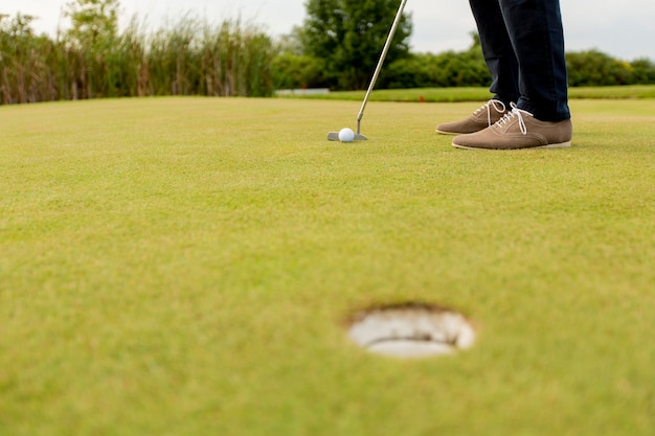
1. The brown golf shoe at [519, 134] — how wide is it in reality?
Approx. 0.4ft
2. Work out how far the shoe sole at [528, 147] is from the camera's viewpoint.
Approx. 7.6ft
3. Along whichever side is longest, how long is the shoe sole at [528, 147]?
Approx. 1.0ft
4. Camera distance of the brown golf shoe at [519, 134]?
Approx. 7.6ft
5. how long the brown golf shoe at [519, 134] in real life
Approx. 1.0ft
